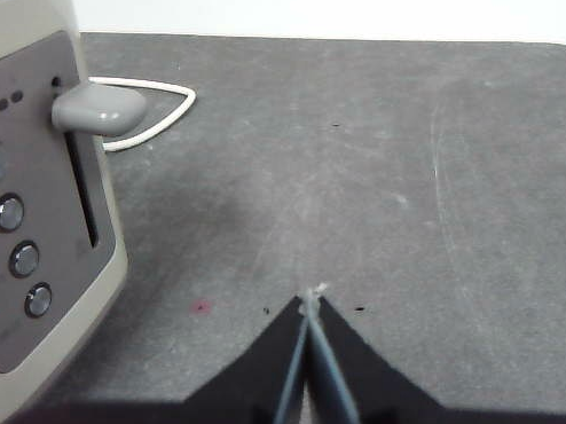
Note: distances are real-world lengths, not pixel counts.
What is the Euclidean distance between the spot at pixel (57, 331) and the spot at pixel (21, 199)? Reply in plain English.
I'd say 6.3 cm.
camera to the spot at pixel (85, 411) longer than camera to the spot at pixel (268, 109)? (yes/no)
No
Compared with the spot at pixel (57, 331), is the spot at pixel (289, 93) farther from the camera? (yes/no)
Yes
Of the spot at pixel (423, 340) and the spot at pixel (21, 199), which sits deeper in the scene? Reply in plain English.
The spot at pixel (423, 340) lies farther out.
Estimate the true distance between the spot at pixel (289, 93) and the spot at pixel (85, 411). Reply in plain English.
Around 51.7 cm.
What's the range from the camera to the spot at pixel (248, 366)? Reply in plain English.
I'd say 9.2 cm.
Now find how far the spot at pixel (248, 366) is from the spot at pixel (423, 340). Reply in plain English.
Best guess: 20.0 cm.
